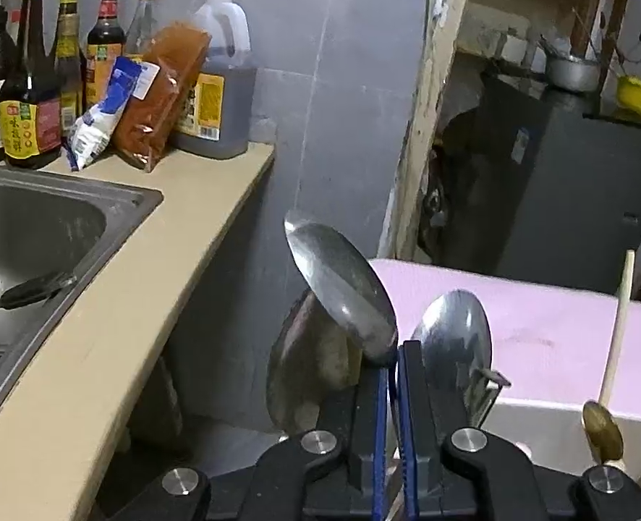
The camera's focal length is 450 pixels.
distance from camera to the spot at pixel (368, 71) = 25 in
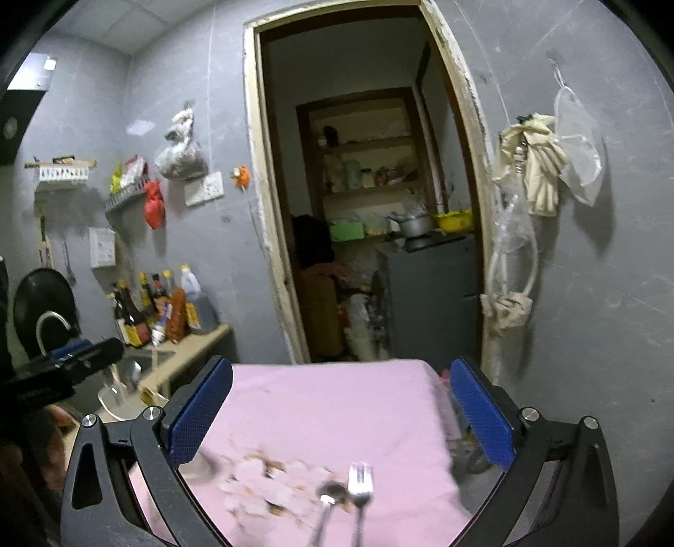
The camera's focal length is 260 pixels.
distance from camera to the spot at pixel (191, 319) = 32 in
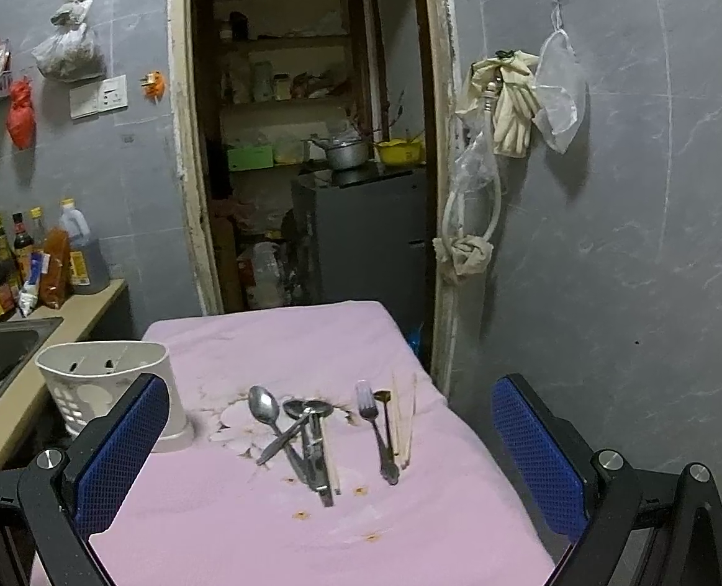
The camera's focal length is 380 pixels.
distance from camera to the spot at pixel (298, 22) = 72 in
